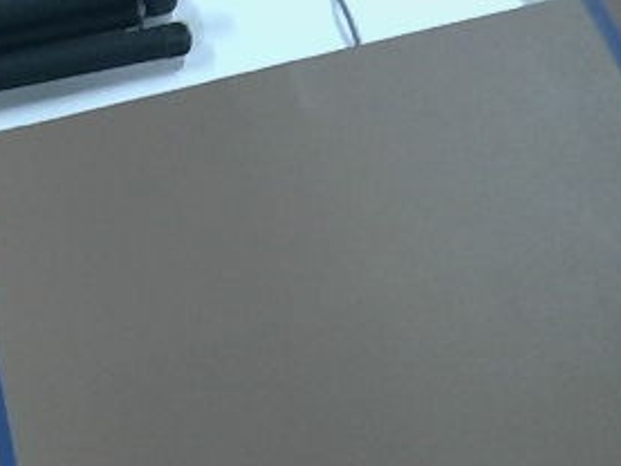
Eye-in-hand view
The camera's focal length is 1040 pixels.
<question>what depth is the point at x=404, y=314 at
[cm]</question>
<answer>Looks like 55.5 cm.</answer>
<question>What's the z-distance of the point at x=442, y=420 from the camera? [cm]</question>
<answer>About 52.8 cm.</answer>
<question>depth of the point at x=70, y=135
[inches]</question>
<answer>Somewhere near 23.4 in.</answer>
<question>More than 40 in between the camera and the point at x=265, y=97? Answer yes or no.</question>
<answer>no</answer>
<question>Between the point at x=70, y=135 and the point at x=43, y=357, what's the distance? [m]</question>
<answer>Close to 0.139 m.</answer>
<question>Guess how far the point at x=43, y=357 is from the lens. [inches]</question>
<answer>20.6 in, roughly.</answer>
